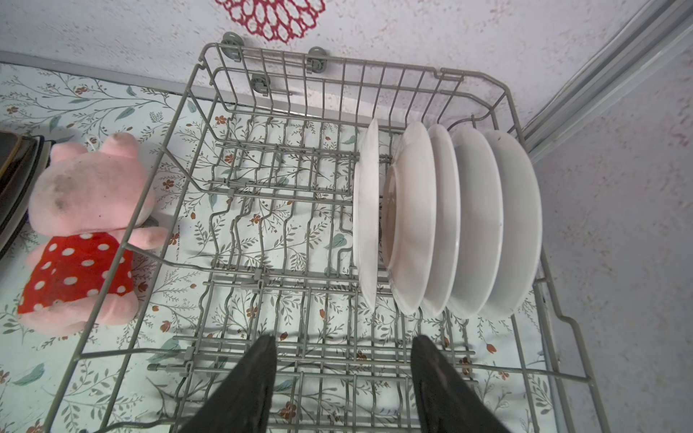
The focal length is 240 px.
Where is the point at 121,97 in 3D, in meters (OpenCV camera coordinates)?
(-0.373, -0.178, 0.406)

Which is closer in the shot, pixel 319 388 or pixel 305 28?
pixel 319 388

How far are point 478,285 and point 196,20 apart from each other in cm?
48.7

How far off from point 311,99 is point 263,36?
0.11m

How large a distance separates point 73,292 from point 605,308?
0.58m

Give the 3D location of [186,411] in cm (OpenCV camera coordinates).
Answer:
(-16.5, 19.7, 25.3)

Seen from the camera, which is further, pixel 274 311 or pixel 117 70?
pixel 117 70

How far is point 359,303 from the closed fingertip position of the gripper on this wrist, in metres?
0.22

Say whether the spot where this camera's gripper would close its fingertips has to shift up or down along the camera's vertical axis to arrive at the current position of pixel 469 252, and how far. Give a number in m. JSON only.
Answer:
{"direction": "up", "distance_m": 0.020}

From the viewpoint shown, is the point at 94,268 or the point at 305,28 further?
the point at 305,28

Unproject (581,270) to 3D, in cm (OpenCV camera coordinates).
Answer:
(32.6, 7.7, 33.2)

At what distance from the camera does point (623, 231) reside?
292 mm

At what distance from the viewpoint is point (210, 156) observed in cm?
37.5

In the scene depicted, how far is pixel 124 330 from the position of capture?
0.28m

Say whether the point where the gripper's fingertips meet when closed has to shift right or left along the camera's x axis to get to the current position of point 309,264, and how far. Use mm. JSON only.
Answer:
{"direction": "left", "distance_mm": 44}

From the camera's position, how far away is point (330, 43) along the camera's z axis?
1.193ft

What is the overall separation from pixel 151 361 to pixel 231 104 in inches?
14.18

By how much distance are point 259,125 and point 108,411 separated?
36.1 centimetres

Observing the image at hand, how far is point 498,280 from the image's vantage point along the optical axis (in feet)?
0.58

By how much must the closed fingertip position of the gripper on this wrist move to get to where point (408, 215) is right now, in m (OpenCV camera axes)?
(0.052, -0.047, 0.101)

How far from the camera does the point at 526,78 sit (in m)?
0.36

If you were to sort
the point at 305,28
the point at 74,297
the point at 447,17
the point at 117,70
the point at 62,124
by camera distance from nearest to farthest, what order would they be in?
the point at 74,297 → the point at 447,17 → the point at 305,28 → the point at 62,124 → the point at 117,70

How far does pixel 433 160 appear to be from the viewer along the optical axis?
0.584ft

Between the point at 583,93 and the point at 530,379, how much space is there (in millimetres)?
365

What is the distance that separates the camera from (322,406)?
262 millimetres

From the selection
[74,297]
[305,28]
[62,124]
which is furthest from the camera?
[62,124]

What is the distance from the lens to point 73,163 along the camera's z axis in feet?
0.85
